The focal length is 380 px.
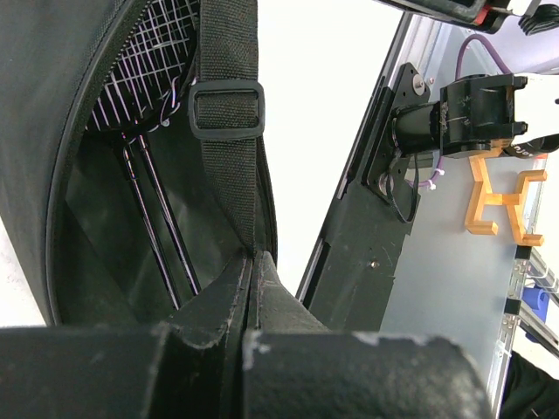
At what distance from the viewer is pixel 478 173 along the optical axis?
67.4 cm

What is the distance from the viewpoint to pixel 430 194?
58.7 centimetres

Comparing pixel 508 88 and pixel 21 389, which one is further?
pixel 508 88

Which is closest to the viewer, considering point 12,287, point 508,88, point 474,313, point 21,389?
point 21,389

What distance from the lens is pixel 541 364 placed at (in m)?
1.050

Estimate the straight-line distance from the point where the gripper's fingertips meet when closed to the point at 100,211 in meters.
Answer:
0.173

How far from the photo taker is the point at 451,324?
62.8 centimetres

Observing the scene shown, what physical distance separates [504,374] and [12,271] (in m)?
0.874

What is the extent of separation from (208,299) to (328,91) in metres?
0.398

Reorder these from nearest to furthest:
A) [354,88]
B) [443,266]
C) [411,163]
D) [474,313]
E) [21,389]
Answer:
[21,389] → [354,88] → [411,163] → [443,266] → [474,313]

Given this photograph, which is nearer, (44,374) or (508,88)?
(44,374)

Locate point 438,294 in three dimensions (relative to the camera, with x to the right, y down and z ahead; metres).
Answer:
(0.250, 0.135, 0.601)

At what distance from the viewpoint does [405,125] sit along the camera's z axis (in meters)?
0.500

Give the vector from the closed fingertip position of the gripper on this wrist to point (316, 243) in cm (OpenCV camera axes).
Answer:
(5.3, 2.0, 29.0)

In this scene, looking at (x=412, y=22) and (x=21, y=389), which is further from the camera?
(x=412, y=22)

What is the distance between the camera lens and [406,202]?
21.20 inches

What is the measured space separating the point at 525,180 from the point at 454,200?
0.283 meters

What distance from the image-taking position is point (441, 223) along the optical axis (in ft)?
1.995

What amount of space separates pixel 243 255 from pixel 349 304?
14.30 inches

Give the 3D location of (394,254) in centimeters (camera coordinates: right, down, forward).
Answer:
(15.7, 6.2, 52.3)

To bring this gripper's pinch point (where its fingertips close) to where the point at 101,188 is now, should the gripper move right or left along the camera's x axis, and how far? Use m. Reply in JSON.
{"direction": "left", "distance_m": 0.120}

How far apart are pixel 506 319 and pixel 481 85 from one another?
0.550 meters

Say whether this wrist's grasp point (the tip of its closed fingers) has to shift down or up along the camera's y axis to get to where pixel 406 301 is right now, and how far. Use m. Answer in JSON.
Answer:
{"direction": "down", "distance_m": 0.114}

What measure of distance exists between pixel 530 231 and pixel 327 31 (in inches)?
26.35

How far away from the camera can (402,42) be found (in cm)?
54.0

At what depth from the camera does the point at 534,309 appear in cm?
84.6

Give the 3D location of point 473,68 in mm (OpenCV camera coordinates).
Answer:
(342, -248, 675)
